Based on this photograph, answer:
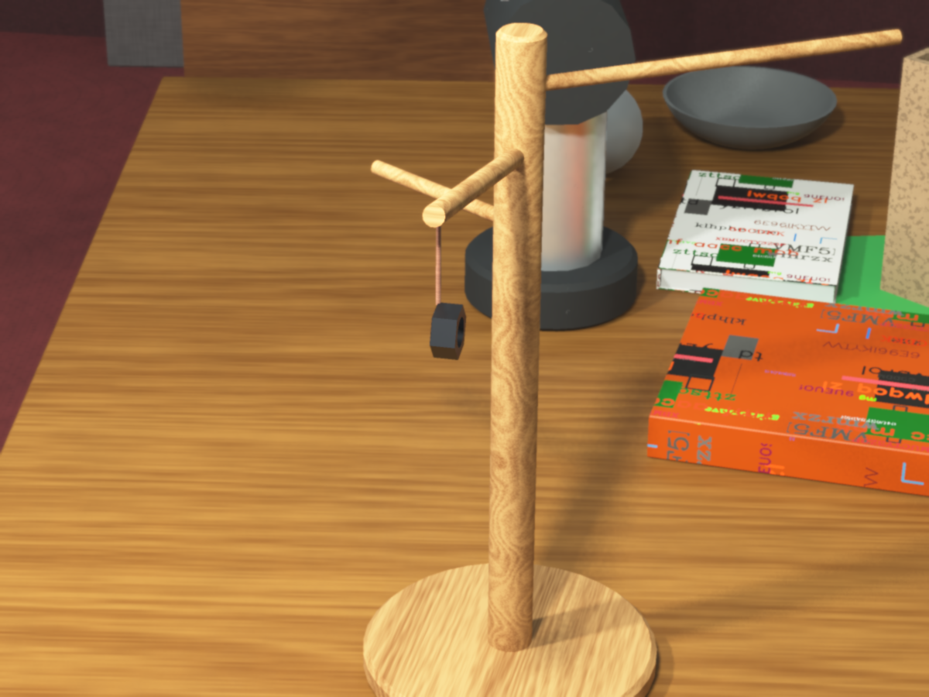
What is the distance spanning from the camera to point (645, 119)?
6.009 feet

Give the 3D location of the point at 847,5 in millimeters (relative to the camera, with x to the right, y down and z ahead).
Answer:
(669, -598, 3863)

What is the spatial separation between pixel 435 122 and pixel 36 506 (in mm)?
649

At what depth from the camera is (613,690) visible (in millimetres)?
1100

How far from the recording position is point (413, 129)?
5.931ft

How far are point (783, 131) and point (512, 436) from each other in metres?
0.73

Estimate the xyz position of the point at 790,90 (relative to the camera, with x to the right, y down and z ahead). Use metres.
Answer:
(0.270, -0.213, 1.832)

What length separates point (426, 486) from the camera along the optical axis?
130.2cm

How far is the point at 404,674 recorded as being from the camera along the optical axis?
43.73 inches

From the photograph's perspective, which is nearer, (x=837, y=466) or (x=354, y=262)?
(x=837, y=466)

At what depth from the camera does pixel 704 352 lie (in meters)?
1.39

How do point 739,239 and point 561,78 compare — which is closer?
point 561,78

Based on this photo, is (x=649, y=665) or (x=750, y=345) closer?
(x=649, y=665)

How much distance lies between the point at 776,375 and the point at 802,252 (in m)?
0.21

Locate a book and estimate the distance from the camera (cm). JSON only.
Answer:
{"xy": [758, 236], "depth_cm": 158.1}

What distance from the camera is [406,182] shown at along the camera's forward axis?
1070mm

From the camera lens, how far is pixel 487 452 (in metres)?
1.34

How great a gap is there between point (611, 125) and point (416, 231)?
0.18 m
